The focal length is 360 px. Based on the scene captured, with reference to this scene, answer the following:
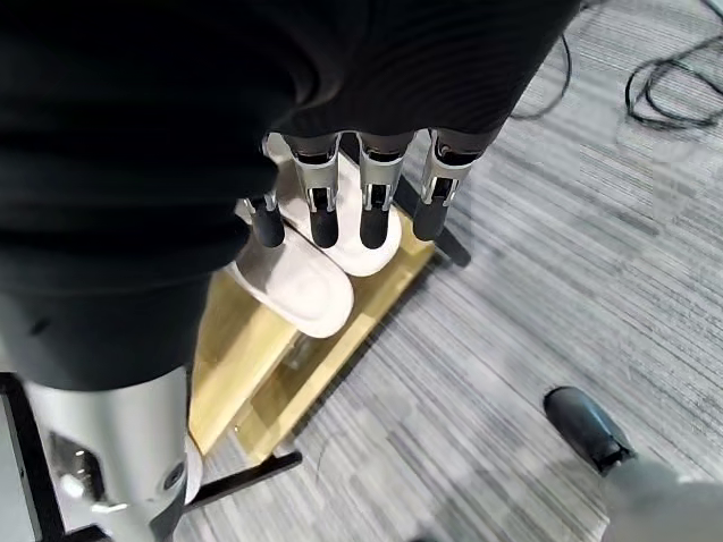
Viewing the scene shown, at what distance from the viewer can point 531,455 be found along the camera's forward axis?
2.030ft

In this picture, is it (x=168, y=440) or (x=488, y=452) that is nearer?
(x=168, y=440)

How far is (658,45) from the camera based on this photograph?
2.316 feet

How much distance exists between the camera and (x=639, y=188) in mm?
661

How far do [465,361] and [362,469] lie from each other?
31.4 centimetres

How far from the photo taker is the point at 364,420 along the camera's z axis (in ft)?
2.461

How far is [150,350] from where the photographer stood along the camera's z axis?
0.061 m

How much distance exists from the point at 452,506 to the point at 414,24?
2.530ft

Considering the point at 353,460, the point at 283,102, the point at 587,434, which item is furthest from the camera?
the point at 353,460

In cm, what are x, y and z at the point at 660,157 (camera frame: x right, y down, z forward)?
(52.2, -19.9, 66.2)

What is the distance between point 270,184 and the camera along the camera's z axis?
0.068 meters

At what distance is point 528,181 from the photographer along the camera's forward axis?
0.730 metres

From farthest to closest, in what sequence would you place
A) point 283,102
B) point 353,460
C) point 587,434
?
point 353,460
point 587,434
point 283,102

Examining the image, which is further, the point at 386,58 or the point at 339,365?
the point at 339,365

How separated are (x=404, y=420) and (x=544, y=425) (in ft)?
0.814

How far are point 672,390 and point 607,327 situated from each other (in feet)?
0.415

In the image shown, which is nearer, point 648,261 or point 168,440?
point 168,440

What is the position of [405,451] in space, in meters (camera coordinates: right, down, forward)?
(0.088, 0.360, 0.702)

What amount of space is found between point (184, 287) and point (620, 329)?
72.9 cm

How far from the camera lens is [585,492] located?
1.904 ft

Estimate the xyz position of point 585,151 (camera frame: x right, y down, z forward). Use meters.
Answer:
(0.419, -0.224, 0.708)

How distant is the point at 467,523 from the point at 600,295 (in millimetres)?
467

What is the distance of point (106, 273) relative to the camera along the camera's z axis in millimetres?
50
